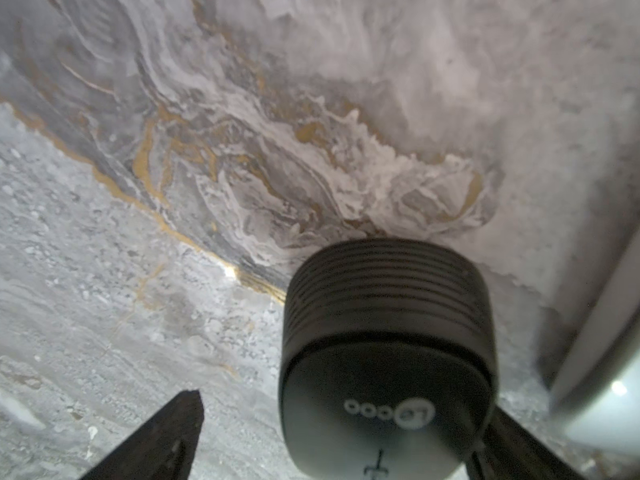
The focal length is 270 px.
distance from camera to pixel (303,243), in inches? 3 inches
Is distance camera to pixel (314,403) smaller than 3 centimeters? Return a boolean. false
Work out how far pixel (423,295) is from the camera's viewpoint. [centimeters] 6 centimeters
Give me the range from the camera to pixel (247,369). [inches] 4 inches
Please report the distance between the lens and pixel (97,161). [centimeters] 8 centimeters
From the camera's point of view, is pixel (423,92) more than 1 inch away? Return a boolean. true
